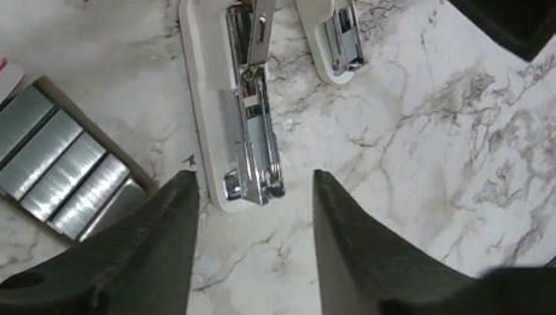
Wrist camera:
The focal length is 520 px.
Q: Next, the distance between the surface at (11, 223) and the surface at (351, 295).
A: 16.2 cm or so.
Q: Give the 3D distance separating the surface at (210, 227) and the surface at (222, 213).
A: Looks like 0.9 cm.
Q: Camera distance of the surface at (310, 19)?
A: It's roughly 26.9 cm from the lens.
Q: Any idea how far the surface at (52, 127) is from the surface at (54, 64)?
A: About 2.4 cm.
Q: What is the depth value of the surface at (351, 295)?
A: About 7.5 cm.
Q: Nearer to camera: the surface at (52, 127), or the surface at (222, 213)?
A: The surface at (52, 127) sits closer.
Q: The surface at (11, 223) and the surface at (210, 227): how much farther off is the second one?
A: That's about 6.0 cm.
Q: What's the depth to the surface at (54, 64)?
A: About 19.5 cm from the camera.
